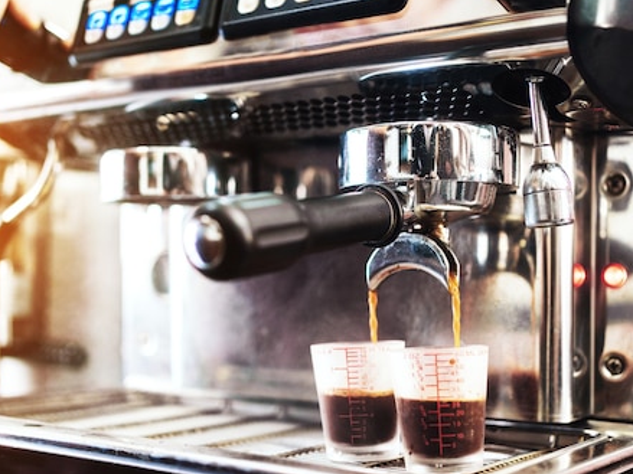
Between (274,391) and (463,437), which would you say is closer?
(463,437)

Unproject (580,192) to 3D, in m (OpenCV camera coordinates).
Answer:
(0.22, -0.04, 0.80)

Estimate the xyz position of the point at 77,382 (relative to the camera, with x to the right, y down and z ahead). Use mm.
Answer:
(-335, 204, 1333)

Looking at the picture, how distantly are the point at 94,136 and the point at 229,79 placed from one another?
235 mm

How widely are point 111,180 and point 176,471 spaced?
0.32 meters

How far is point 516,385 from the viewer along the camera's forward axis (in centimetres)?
80

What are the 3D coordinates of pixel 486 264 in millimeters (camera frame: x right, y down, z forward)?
(142, 23, 814)

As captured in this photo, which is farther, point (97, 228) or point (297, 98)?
point (97, 228)

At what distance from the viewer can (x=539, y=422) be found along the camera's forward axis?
78cm

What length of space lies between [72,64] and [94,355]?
540 mm

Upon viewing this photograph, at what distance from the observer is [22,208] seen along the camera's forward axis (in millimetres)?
972

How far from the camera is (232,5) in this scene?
798mm

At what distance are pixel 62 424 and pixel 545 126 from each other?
0.47 m

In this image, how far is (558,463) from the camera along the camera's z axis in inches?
23.9

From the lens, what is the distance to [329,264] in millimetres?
926

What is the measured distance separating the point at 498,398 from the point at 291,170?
11.8 inches

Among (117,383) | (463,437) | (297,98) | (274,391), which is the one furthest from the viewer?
(117,383)

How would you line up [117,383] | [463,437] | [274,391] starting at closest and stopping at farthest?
[463,437]
[274,391]
[117,383]

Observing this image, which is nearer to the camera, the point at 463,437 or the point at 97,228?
the point at 463,437

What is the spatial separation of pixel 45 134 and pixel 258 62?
1.05 feet

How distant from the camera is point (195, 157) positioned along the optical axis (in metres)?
0.88

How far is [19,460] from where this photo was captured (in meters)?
0.74

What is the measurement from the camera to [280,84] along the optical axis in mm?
774
